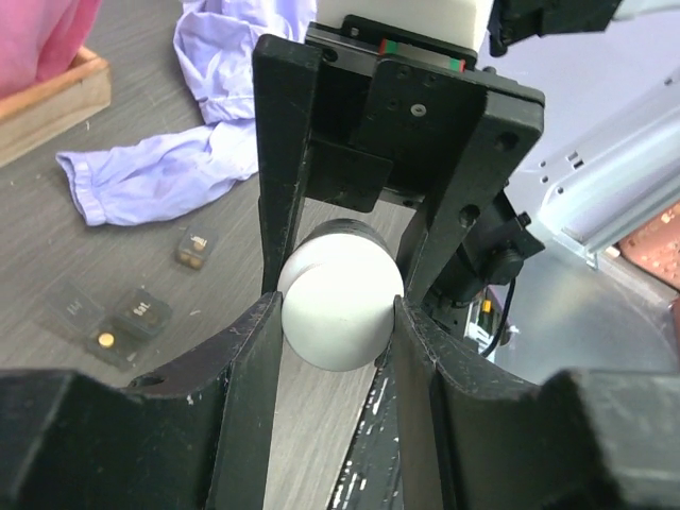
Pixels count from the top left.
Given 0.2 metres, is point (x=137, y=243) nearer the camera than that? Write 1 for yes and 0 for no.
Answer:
0
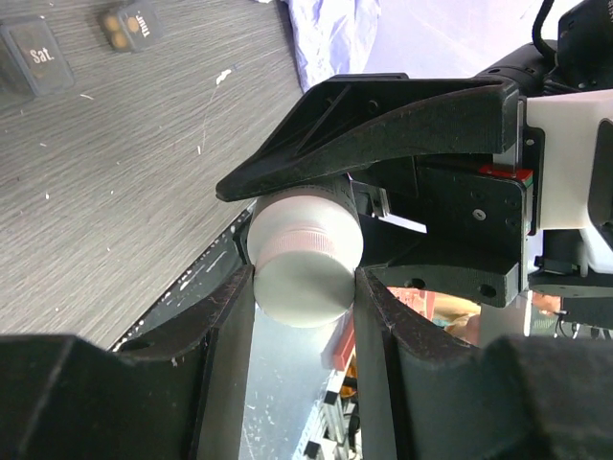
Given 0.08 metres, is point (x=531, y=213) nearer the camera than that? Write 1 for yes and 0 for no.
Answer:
0
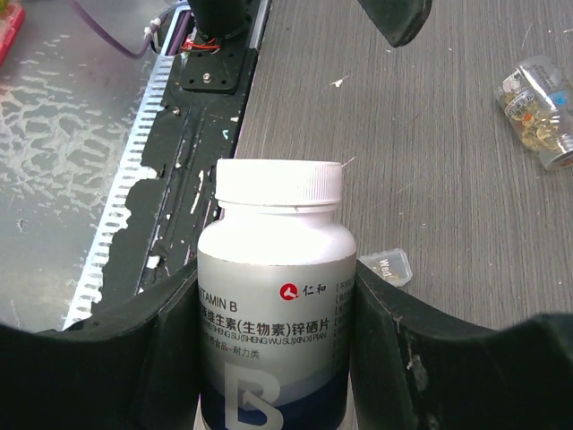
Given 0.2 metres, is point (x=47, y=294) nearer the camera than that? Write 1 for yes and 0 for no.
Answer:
0
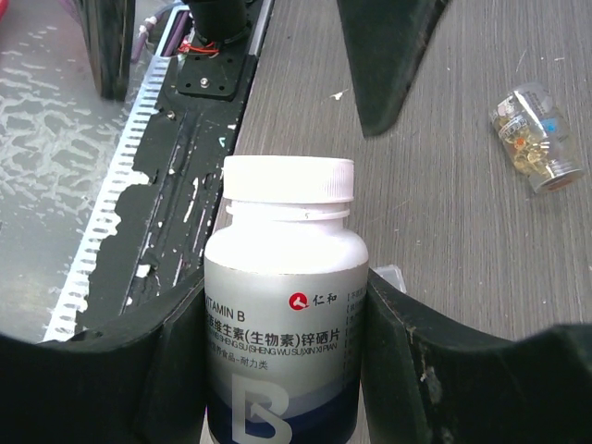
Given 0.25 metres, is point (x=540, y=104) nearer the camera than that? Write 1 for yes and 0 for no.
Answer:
0
